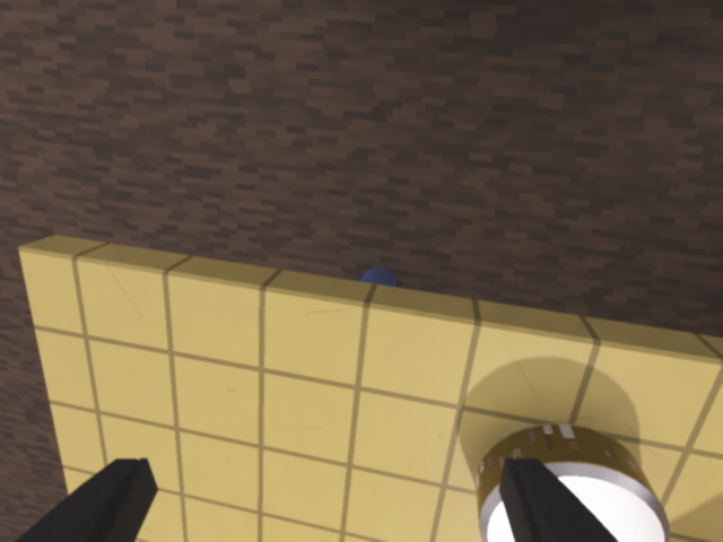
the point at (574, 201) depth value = 0.99 metres
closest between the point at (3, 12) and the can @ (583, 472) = the can @ (583, 472)
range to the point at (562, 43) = 0.89 metres
